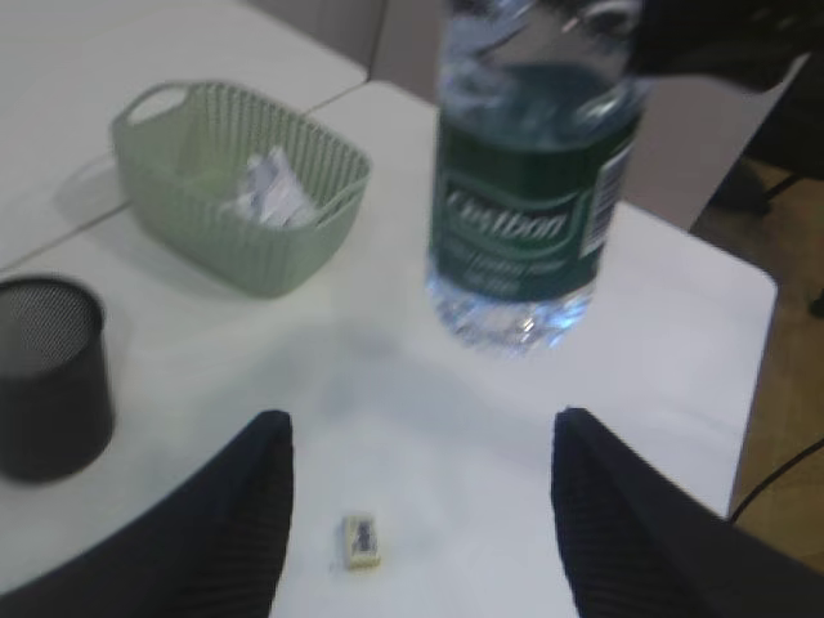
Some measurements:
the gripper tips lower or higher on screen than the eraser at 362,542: higher
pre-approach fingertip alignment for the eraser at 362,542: left: 3.7 cm, down: 23.6 cm
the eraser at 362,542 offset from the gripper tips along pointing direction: 23.2 cm
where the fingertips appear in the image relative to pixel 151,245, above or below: below
